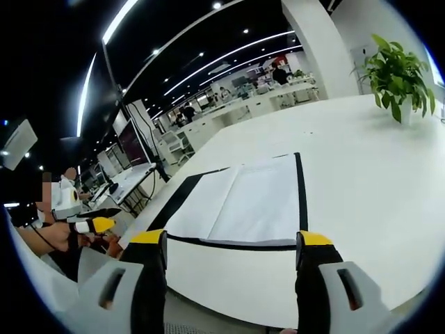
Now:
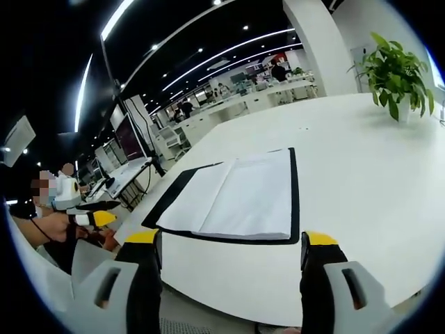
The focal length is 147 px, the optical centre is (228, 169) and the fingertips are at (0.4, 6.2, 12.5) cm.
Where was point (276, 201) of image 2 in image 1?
[284, 207]
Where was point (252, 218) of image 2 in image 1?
[261, 224]
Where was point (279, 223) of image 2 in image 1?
[288, 229]
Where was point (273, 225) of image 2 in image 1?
[282, 231]
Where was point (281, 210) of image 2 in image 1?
[290, 216]
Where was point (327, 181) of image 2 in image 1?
[333, 186]
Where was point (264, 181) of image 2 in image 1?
[271, 187]
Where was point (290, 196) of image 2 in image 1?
[298, 202]
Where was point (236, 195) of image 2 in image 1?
[244, 202]
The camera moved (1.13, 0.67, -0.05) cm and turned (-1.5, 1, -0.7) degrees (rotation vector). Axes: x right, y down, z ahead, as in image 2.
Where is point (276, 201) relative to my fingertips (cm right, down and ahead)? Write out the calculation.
Match in image 1: (284, 207)
Lens distortion: small
Without the rotation = (284, 207) rotated by (1.5, -1, 0.7) degrees = (280, 203)
Disparity in x = 280 - 276 = 4 px, too small to triangulate
Depth by eye ~ 27.9 cm
Right of the camera ~ 9.6 cm
Down from the camera ~ 6.3 cm
From the fingertips = (right, down, depth) - fingertips = (9.6, 6.3, 27.9) - (0.4, 6.2, 12.5) = (9.2, 0.1, 15.4) cm
Between the fingers? no
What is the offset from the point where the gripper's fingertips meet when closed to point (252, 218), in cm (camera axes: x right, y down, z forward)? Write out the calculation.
Match in image 1: (261, 224)
Lens distortion: small
Without the rotation = (261, 224) rotated by (1.5, -1, 0.7) degrees = (257, 220)
Disparity in x = 257 - 252 = 5 px, too small to triangulate
Depth by eye ~ 26.8 cm
Right of the camera ~ 4.7 cm
Down from the camera ~ 9.2 cm
From the fingertips = (right, down, depth) - fingertips = (4.7, 9.2, 26.8) - (0.4, 6.2, 12.5) = (4.3, 3.0, 14.3) cm
Between the fingers? no
